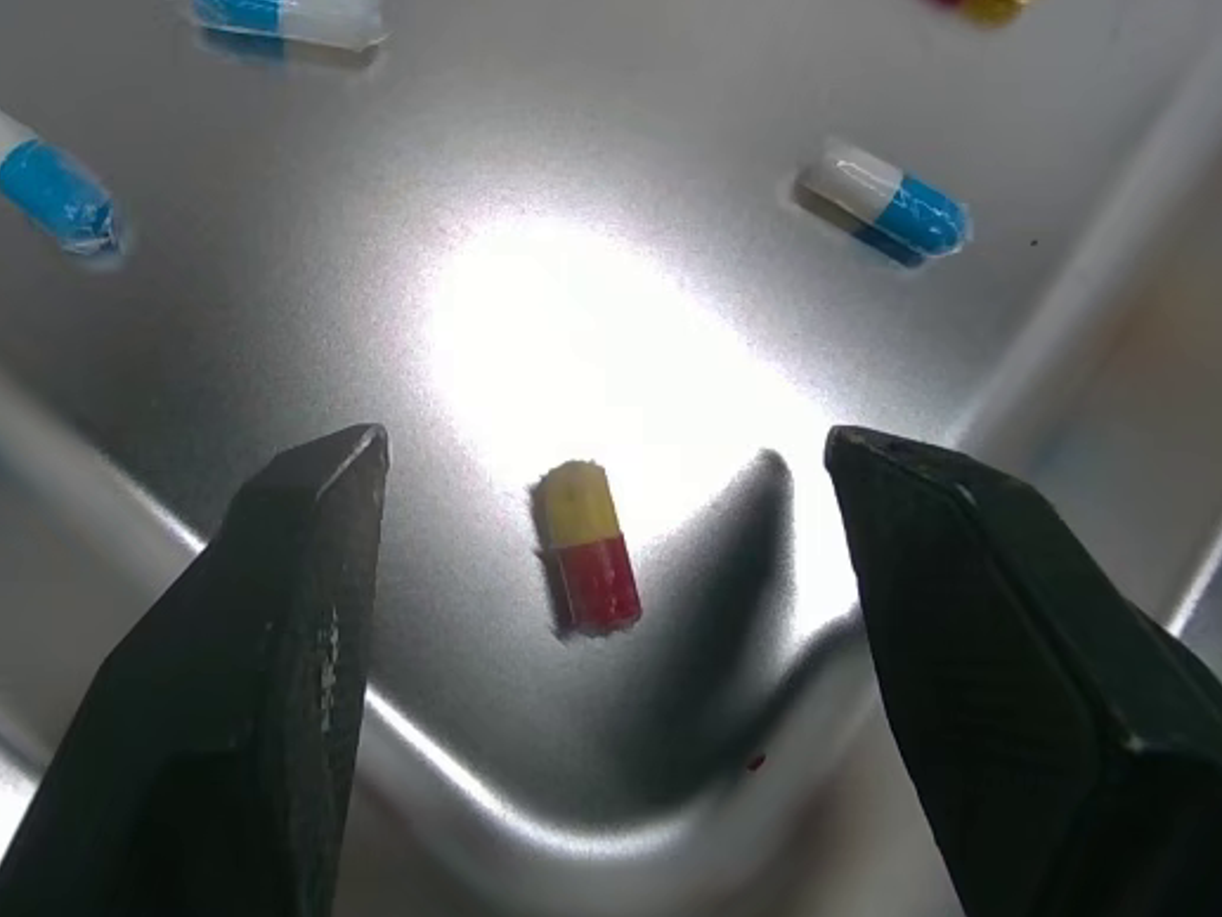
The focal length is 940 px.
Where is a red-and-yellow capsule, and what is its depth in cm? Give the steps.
Position in the image: (589, 547)
Edge pixels: (564, 464), (612, 632)
Size in pixels = √((612 − 564)² + (632 − 464)²) = 175 px
True size ≈ 1.9 cm
Depth = focal length × true size / size in pixels = 940 × 1.9 / 175 = 10.2 cm
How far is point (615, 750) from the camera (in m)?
0.102
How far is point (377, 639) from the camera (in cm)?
10.1
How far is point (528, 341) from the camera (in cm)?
11.1
